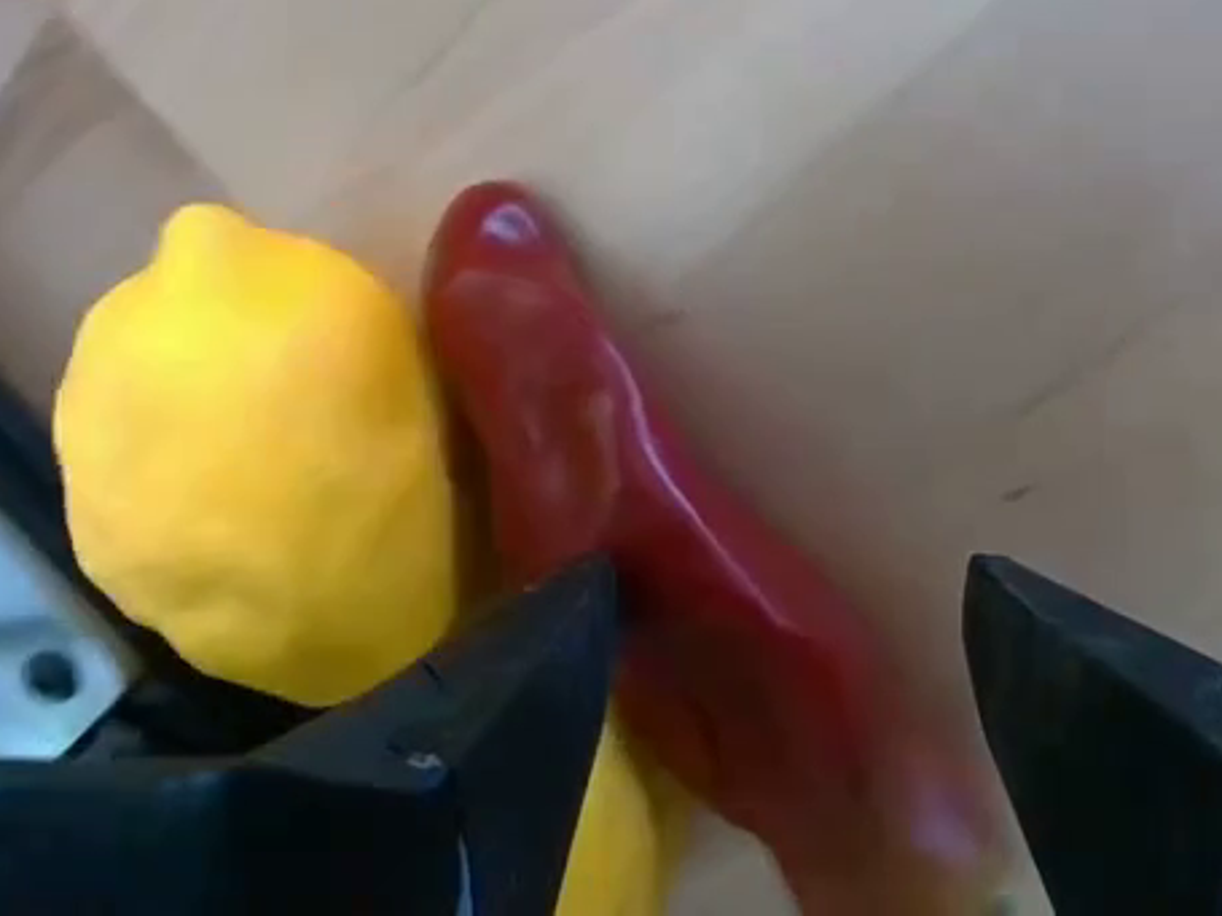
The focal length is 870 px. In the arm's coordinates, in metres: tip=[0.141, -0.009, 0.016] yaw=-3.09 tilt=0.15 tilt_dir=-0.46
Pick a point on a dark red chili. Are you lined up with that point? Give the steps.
Dark red chili: pixel (651, 554)
Where the gripper would land: (766, 559)
Error right in the picture ~ -0.016 m
Error up in the picture ~ 0.000 m
Picture right, in the arm's axes = (cos(yaw), sin(yaw)) = (cos(-3.09), sin(-3.09)) = (-0.999, -0.052)
Picture up, in the arm's axes = (-sin(yaw), cos(yaw)) = (0.052, -0.999)
Move = error right * picture right + error up * picture up = -0.016 * (-0.999, -0.052) + 0.000 * (0.052, -0.999) = (0.016, 0.001) m
New position = tip + move = (0.141, -0.009) + (0.016, 0.001) = (0.157, -0.008) m
Length of the move = sqrt(0.016**2 + 0.001**2) = 0.016 m
Lined up (within 0.02 m)? 0.016 < 0.02, so yes
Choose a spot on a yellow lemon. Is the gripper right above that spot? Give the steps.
Yellow lemon: pixel (259, 460)
Where the gripper would land: (766, 559)
Error right in the picture ~ -0.063 m
Error up in the picture ~ 0.016 m
Picture right, in the arm's axes = (cos(yaw), sin(yaw)) = (cos(-3.09), sin(-3.09)) = (-0.999, -0.052)
Picture up, in the arm's axes = (-sin(yaw), cos(yaw)) = (0.052, -0.999)
Move = error right * picture right + error up * picture up = -0.063 * (-0.999, -0.052) + 0.016 * (0.052, -0.999) = (0.064, -0.013) m
New position = tip + move = (0.141, -0.009) + (0.064, -0.013) = (0.205, -0.022) m
Length of the move = sqrt(0.064**2 + (-0.013)**2) = 0.065 m
Lined up (within 0.02 m)? 0.065 >= 0.02, so no
